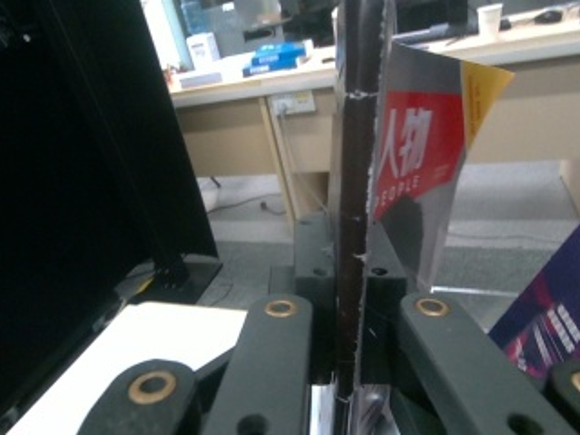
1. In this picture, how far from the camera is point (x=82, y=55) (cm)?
Depth: 122 cm.
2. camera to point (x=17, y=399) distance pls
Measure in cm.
Maybe 121 cm.
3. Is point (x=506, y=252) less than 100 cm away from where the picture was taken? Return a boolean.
false
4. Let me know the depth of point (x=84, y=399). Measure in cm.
That's 43 cm.
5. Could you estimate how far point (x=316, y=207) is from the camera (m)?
Around 1.87 m.
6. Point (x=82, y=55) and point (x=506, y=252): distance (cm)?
Roughly 158 cm.
